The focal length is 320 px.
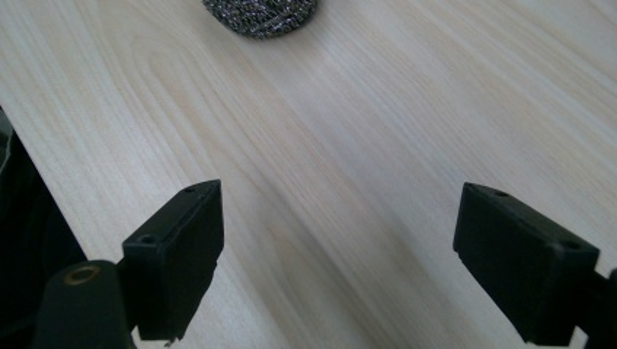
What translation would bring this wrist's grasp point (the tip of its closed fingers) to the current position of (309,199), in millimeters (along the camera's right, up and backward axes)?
(-8, -4, -20)

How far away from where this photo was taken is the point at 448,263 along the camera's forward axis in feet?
0.41

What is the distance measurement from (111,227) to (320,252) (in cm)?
8.9

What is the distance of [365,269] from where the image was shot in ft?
0.41

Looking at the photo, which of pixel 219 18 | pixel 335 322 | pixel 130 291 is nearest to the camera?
pixel 130 291

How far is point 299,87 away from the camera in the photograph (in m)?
0.14

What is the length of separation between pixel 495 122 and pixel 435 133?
0.03m

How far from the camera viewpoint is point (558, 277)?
0.06m

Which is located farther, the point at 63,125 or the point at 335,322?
the point at 63,125

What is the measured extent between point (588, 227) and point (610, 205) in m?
0.01

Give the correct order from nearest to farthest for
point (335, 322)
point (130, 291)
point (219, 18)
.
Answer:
point (130, 291), point (335, 322), point (219, 18)

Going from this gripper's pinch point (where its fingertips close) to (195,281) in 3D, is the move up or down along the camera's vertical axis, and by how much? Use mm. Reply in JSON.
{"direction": "down", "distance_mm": 19}

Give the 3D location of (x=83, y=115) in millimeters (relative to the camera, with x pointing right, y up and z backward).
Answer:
(-104, 27, -146)

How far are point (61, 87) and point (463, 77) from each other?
7.37 inches

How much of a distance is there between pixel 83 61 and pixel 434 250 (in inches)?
7.20

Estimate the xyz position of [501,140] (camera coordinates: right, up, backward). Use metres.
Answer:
(0.083, 0.014, -0.135)

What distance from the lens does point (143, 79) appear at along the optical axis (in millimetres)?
149

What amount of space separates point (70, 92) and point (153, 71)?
0.04 m

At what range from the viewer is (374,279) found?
0.12 meters

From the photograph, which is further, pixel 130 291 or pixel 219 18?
pixel 219 18

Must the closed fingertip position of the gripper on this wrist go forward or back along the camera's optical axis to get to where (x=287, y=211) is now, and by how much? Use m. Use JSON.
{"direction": "forward", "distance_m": 0.020}

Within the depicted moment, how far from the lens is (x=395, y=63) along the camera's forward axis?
0.15 m

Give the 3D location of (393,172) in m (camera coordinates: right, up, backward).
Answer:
(0.036, 0.001, -0.134)

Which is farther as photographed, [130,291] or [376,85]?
[376,85]

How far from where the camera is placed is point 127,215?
13.4 cm

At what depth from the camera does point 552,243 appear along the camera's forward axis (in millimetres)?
62

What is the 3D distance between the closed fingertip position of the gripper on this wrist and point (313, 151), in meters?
0.03
